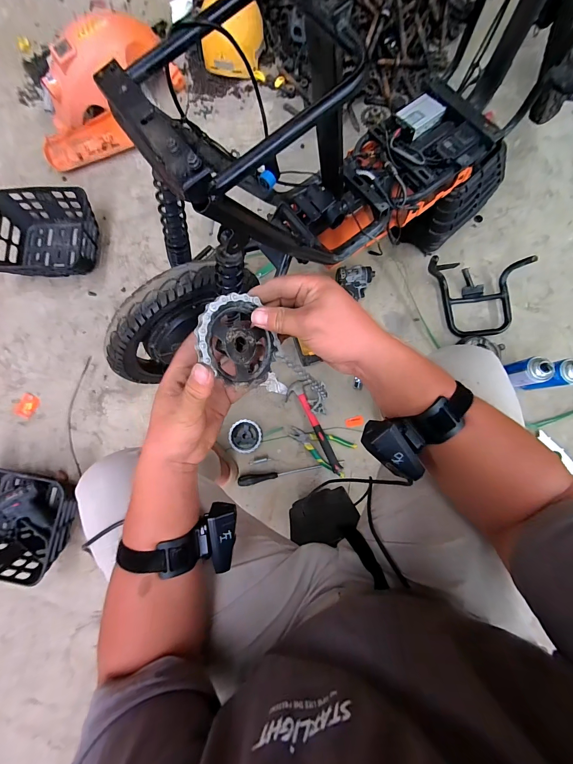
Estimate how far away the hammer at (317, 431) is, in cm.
86.4
